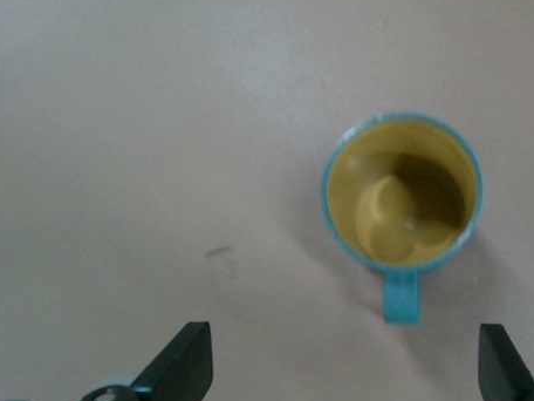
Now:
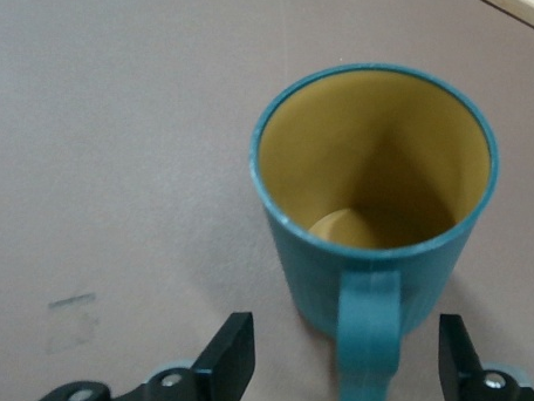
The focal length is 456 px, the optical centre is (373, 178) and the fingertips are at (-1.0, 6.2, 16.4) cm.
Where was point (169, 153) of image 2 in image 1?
[260, 114]
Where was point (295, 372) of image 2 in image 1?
[364, 292]
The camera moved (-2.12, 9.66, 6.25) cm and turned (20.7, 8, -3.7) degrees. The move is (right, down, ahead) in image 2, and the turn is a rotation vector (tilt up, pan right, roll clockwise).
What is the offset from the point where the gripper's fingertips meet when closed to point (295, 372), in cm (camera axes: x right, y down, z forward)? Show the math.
In image 1: (364, 292)
Lens distortion: small
Without the rotation = (364, 292) rotated by (-20.7, -8, 3.7) degrees = (276, 495)
Parallax in y = 495 - 372 = 123 px
Pixels from centre = 495 - 178 = 317 px
Depth = (focal length × move down - pixels from centre × move ahead) / parallax = (456 × 9.66 - 317 × 6.25) / 123 = (4404.96 - 1981.25) / 123 = 2423.71 / 123 = 19.7 cm
Right of the camera = (x - centre x) × depth / focal length = (295 - 373) × 19.7 / 456 = -3.4 cm
Down from the camera = (y - centre y) × depth / focal length = (372 - 178) × 19.7 / 456 = 8.4 cm
Offset = (right, down, depth) - fingertips = (-3.4, 8.4, 19.7) - (-1.0, 6.2, 16.4) = (-2.4, 2.2, 3.3) cm
Between the fingers? no
